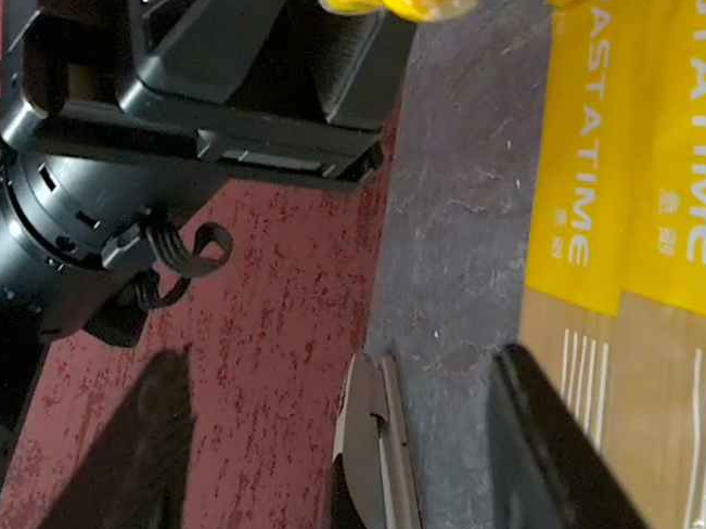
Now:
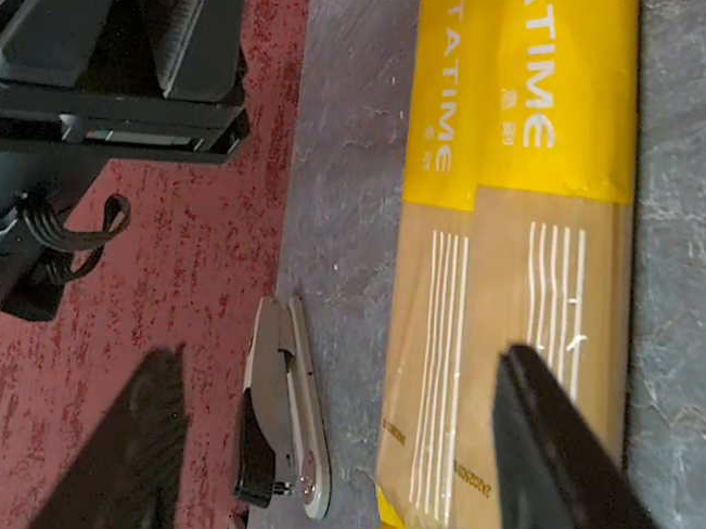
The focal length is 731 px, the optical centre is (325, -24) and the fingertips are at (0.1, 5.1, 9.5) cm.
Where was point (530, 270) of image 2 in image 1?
[695, 404]
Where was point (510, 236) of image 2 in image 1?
[667, 359]
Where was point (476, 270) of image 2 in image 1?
[620, 386]
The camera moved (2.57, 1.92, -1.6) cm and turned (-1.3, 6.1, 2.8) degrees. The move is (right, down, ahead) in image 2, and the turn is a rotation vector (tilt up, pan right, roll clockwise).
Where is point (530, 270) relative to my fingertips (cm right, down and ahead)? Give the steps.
Same point in image 1: (695, 404)
Lens distortion: small
Without the rotation = (695, 404) rotated by (1.3, -6.1, -2.8) degrees = (617, 347)
Shift in x = 617 − 530 = 87 px
Pixels from centre = 617 − 325 = 292 px
Depth = (focal length × move right − pixels from centre × move ahead) / shift = (731 × 2.57 − 292 × (-1.6)) / 87 = (1878.67 − (-467.2)) / 87 = 2345.87 / 87 = 27.0 cm
Right of the camera ≈ 7.6 cm
Down from the camera ≈ 10.1 cm
From the fingertips = (right, down, depth) − fingertips = (7.6, 10.1, 27.0) − (0.1, 5.1, 9.5) = (7.5, 5.0, 17.5) cm
Would the fingertips close on that exact spot? no
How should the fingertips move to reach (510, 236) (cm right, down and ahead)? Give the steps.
Same point in image 1: (667, 359)
Lens distortion: small
Without the rotation = (667, 359) rotated by (1.3, -6.1, -2.8) degrees = (590, 308)
Shift in x = 590 − 510 = 80 px
Pixels from centre = 590 − 325 = 265 px
Depth = (focal length × move right − pixels from centre × move ahead) / shift = (731 × 2.57 − 265 × (-1.6)) / 80 = (1878.67 − (-424)) / 80 = 2302.67 / 80 = 28.8 cm
Right of the camera ≈ 7.3 cm
Down from the camera ≈ 9.6 cm
From the fingertips = (right, down, depth) − fingertips = (7.3, 9.6, 28.8) − (0.1, 5.1, 9.5) = (7.2, 4.5, 19.3) cm
Would the fingertips close on that exact spot? no
